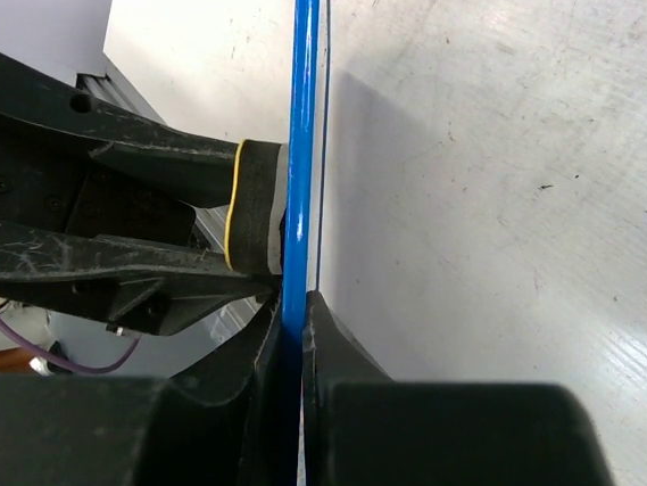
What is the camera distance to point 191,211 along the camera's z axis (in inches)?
7.94

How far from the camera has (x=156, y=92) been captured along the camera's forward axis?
530 millimetres

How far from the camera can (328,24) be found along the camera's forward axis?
0.33 m

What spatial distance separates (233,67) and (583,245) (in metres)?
0.34

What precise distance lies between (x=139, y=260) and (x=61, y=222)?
0.06 m

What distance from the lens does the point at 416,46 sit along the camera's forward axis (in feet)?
0.93

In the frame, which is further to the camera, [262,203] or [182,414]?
[262,203]

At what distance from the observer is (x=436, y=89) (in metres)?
0.28

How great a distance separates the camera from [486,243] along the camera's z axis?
257 millimetres

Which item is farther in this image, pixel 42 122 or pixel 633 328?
pixel 633 328

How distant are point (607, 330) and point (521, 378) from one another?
5.3 cm

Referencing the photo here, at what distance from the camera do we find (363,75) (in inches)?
12.36

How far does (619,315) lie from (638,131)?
86 millimetres

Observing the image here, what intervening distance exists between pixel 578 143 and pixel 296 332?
0.621 feet

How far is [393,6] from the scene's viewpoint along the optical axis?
0.29 metres

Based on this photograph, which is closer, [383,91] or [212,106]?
[383,91]

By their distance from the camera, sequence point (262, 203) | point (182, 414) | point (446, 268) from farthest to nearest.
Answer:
point (446, 268), point (262, 203), point (182, 414)

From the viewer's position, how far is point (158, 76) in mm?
523

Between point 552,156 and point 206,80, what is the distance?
0.35 metres

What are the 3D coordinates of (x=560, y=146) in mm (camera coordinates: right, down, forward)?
(121, -49, 229)

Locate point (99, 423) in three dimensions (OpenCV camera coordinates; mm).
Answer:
(-17, 14, 33)

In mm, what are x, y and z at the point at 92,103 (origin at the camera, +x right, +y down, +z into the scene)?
(-81, -49, 154)

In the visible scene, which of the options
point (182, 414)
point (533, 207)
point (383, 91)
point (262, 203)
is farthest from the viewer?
point (383, 91)
